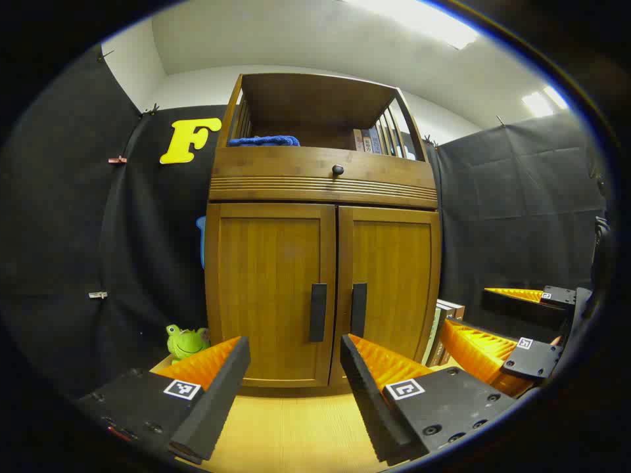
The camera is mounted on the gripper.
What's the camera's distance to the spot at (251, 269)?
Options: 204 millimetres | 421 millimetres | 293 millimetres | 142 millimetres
421 millimetres
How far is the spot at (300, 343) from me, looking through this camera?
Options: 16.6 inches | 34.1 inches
16.6 inches
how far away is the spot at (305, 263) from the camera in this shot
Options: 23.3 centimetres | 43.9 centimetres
43.9 centimetres
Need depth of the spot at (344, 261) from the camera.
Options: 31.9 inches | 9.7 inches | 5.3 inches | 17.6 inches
17.6 inches
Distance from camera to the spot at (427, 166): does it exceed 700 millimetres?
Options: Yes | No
No
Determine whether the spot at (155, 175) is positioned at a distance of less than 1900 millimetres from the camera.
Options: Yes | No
Yes
